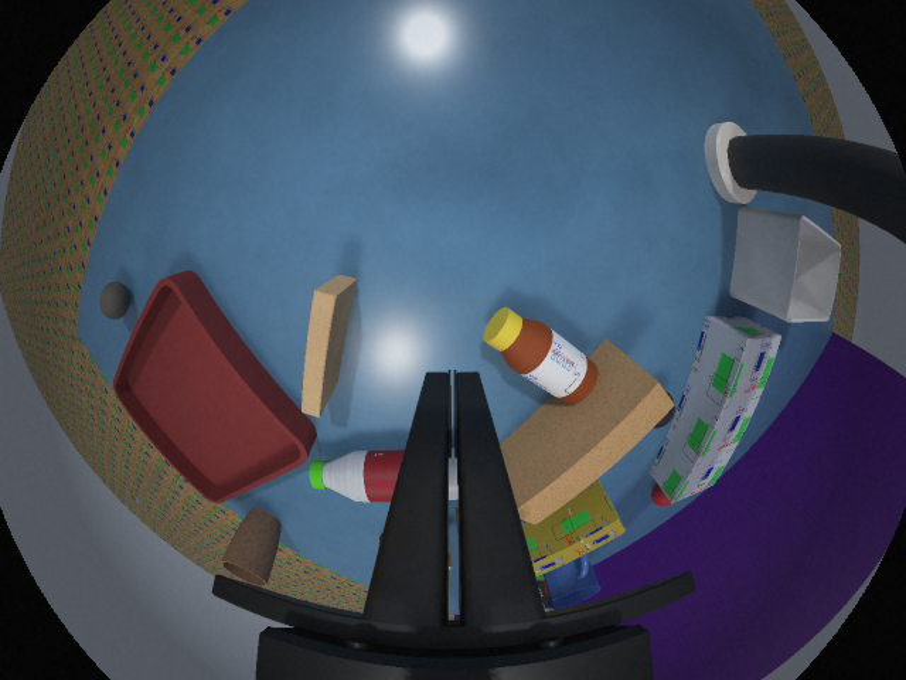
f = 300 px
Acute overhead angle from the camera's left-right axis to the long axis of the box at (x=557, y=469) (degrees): 51
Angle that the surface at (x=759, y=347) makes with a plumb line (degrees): 90
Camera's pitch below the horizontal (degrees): 67
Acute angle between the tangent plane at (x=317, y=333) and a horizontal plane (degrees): 0
